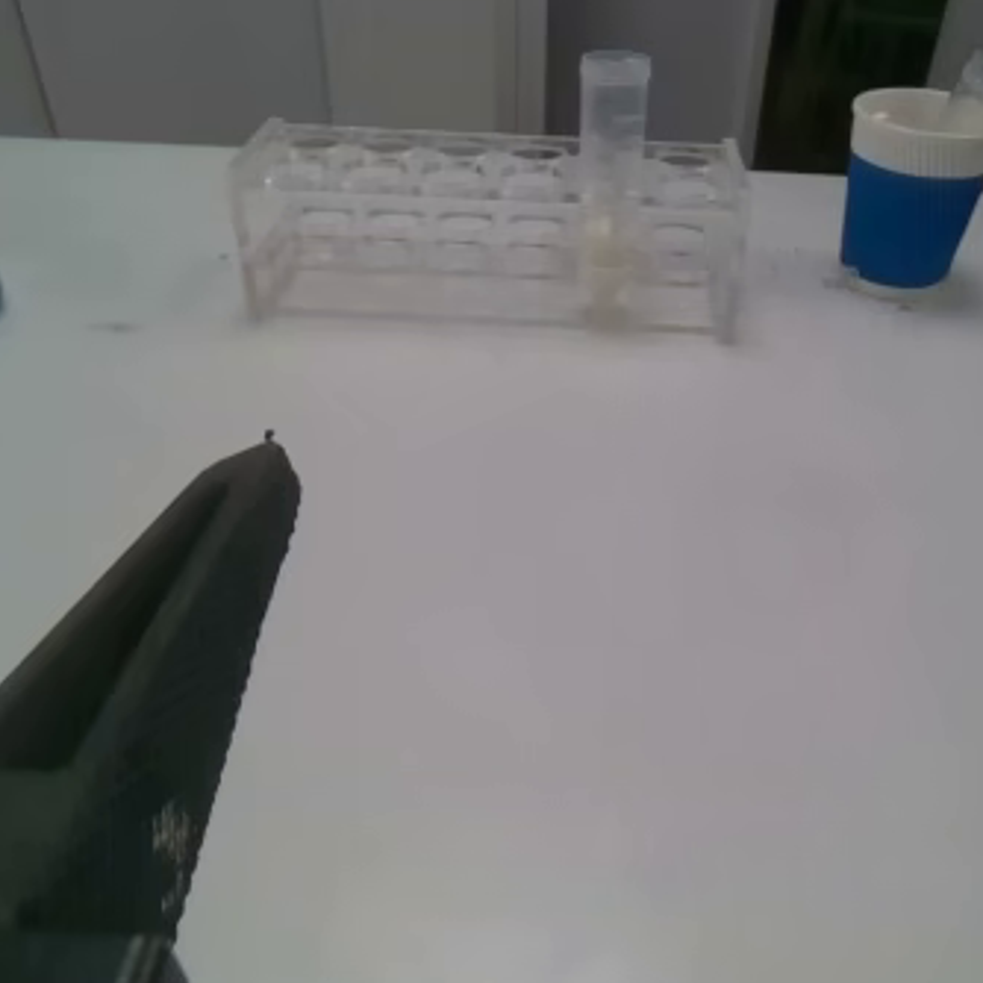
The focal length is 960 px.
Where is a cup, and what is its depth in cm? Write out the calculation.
Position in the image: (922, 160)
Edges: (916, 290), (935, 88)
Apparent size = sqrt((935 - 916)^2 + (290 - 88)^2) = 203 px
True size ≈ 10.6 cm
Distance = focal length * true size / apparent size = 960 * 10.6 / 203 = 50.1 cm
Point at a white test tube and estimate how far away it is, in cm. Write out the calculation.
Position in the image: (616, 72)
Edges: (615, 51), (615, 316)
Apparent size = 316 - 51 = 265 px
True size ≈ 11.8 cm
Distance = focal length * true size / apparent size = 960 * 11.8 / 265 = 42.7 cm
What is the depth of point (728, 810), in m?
0.261
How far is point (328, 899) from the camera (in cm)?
23.8
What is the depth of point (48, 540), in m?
0.337
